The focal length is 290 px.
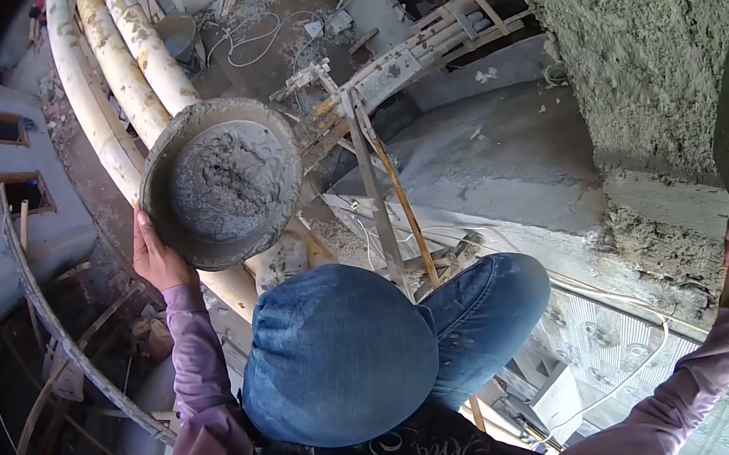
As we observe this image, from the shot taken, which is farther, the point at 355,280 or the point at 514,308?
the point at 514,308

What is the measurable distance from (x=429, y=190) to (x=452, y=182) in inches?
5.03

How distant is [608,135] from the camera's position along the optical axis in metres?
0.301

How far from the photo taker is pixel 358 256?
356.0cm

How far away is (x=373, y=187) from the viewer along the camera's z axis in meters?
1.040

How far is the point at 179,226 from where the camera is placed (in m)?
0.392

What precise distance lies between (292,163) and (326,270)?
27.8 centimetres

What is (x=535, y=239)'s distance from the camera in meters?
0.694

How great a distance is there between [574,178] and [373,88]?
3.988ft

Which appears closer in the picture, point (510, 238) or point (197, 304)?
point (197, 304)

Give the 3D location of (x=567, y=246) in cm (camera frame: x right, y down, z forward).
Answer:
(50.8, 4.2, 58.8)

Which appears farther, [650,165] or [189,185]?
[189,185]

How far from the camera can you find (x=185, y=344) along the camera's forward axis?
1.000ft

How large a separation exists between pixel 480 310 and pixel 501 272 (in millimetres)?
72

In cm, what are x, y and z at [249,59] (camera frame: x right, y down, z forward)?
(-133.7, -187.5, 261.7)

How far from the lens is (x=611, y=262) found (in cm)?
46.6

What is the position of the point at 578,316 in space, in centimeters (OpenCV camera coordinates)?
(69.3, 28.8, 70.7)

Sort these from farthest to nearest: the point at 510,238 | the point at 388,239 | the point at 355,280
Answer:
the point at 388,239 → the point at 510,238 → the point at 355,280

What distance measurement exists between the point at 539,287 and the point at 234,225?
0.509 m

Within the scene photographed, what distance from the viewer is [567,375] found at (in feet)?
3.401

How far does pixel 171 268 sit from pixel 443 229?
104.2 cm

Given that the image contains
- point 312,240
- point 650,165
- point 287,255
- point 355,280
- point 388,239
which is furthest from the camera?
point 388,239

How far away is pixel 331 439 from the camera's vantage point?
0.170 m
